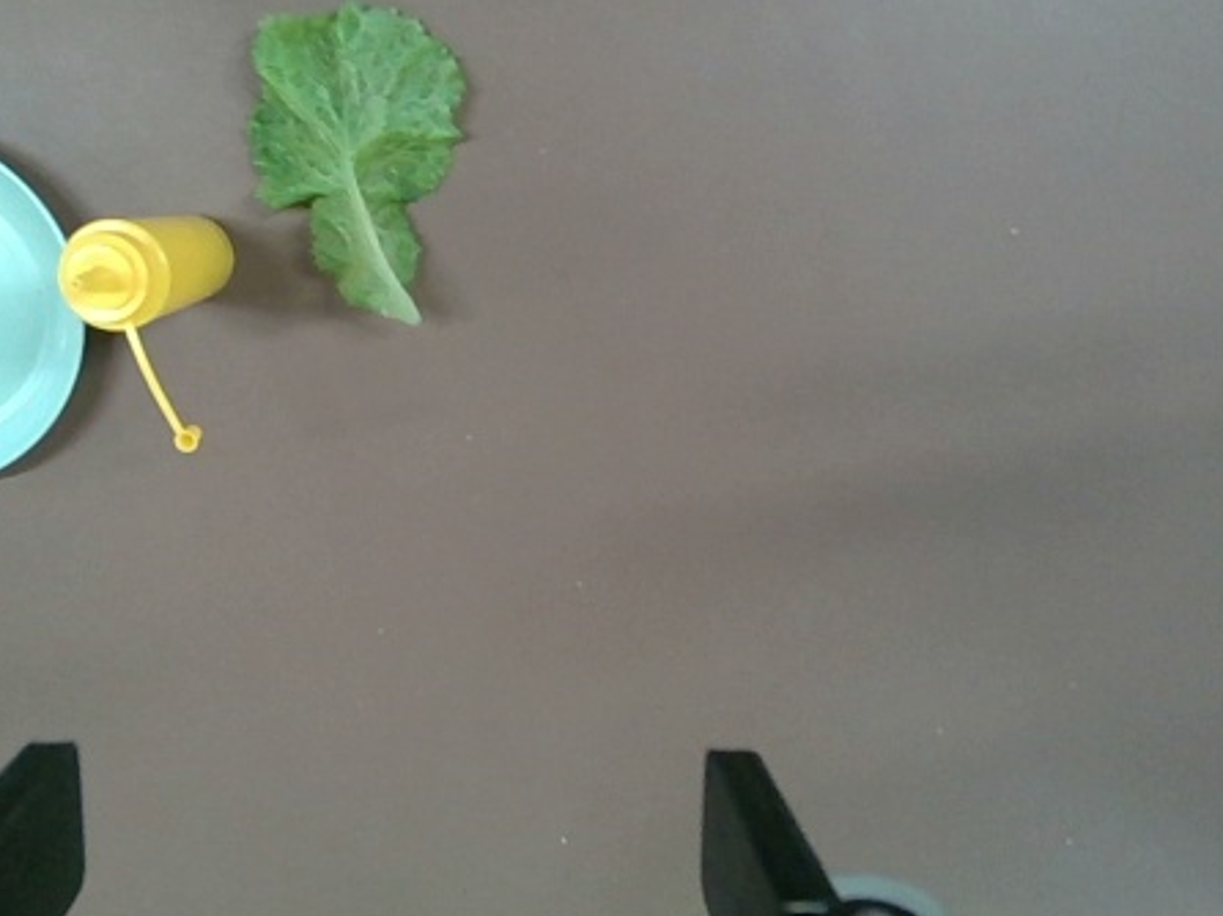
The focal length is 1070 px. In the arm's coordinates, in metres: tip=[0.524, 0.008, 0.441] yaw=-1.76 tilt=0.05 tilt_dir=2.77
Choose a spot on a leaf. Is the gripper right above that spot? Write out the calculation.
Leaf: pixel (352, 130)
Spot straight below the gripper: (453, 364)
Offset right in the image ≈ -0.052 m
Offset up in the image ≈ 0.128 m
Image right, in the arm's axes = (cos(yaw), sin(yaw)) = (cos(-1.76), sin(-1.76)) = (-0.188, -0.982)
Image up, in the arm's axes = (-sin(yaw), cos(yaw)) = (0.982, -0.188)
Move = offset right * image right + offset up * image up = -0.052 * (-0.188, -0.982) + 0.128 * (0.982, -0.188) = (0.135, 0.027) m
New position = tip + move = (0.524, 0.008) + (0.135, 0.027) = (0.659, 0.035) m
Distance to move = sqrt(0.135^2 + 0.027^2) = 0.138 m
Lined up (within 0.02 m)? 0.138 >= 0.02, so no
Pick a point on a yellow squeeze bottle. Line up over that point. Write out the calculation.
Yellow squeeze bottle: pixel (127, 272)
Spot straight below the gripper: (453, 364)
Offset right in the image ≈ -0.132 m
Offset up in the image ≈ 0.061 m
Image right, in the arm's axes = (cos(yaw), sin(yaw)) = (cos(-1.76), sin(-1.76)) = (-0.188, -0.982)
Image up, in the arm's axes = (-sin(yaw), cos(yaw)) = (0.982, -0.188)
Move = offset right * image right + offset up * image up = -0.132 * (-0.188, -0.982) + 0.061 * (0.982, -0.188) = (0.085, 0.118) m
New position = tip + move = (0.524, 0.008) + (0.085, 0.118) = (0.609, 0.126) m
Distance to move = sqrt(0.085^2 + 0.118^2) = 0.145 m
Already lined up (within 0.02 m)? 0.145 >= 0.02, so no
